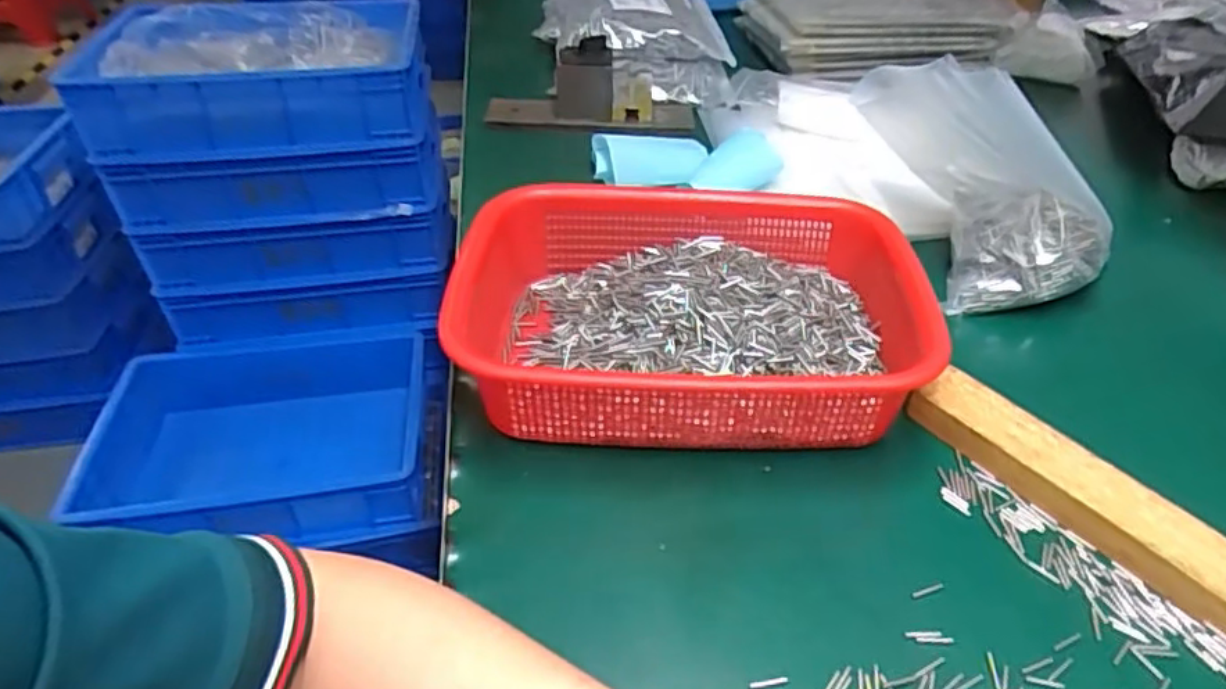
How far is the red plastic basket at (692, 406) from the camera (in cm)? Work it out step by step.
Edge pixels: (438, 312), (950, 334)
Physical size ≈ 33.8 cm
Size in the image = √((950 − 438)² + (334 − 312)²) = 512 px
Focal length ≈ 780 px
Distance = focal length × physical size / size in the image = 780 × 33.8 / 512 = 51.5 cm
